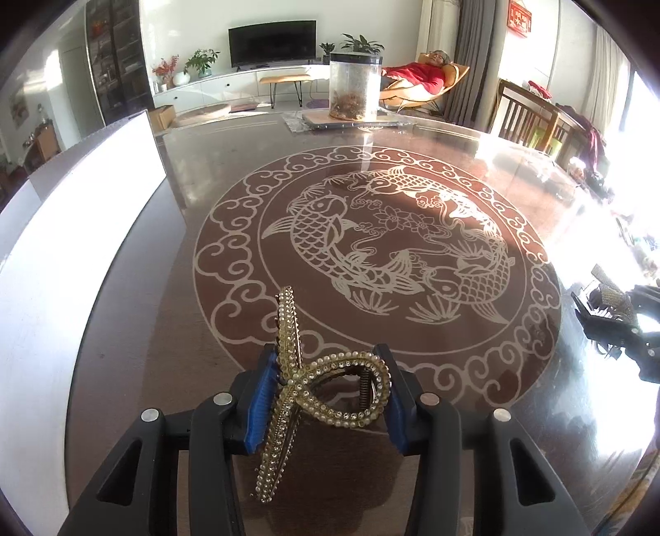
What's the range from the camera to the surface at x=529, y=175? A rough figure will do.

The camera is 0.3 m from the surface at x=529, y=175.

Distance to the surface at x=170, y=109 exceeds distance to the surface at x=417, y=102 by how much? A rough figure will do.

It's 0.4 m farther away.

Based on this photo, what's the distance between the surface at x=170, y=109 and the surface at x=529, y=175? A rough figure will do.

About 3.0 m, straight-line.

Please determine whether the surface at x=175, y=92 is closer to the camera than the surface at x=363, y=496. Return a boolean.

false

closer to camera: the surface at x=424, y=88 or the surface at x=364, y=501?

the surface at x=364, y=501

